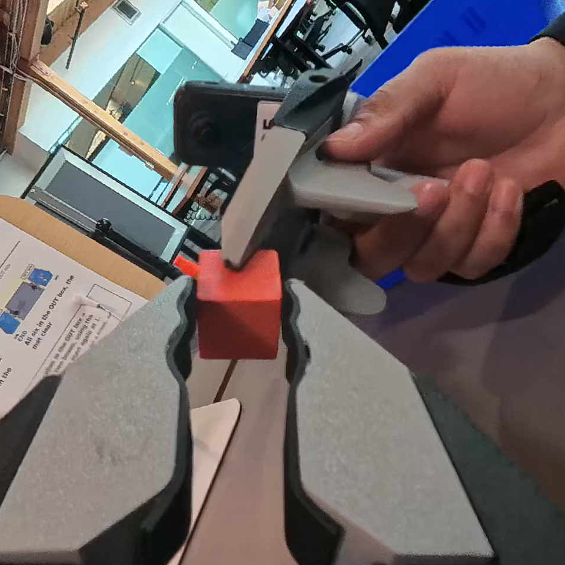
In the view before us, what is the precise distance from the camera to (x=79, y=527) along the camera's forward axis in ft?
0.199

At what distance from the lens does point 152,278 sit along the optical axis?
0.472 m

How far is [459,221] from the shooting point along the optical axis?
214 mm

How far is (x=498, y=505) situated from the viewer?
70mm

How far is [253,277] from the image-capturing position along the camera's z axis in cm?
14.2

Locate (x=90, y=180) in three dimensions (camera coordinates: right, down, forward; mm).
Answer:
(-405, -201, 973)

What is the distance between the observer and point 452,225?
0.705 ft

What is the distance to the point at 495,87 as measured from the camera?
0.223 meters

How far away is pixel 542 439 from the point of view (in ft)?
0.750

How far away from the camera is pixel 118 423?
79 mm
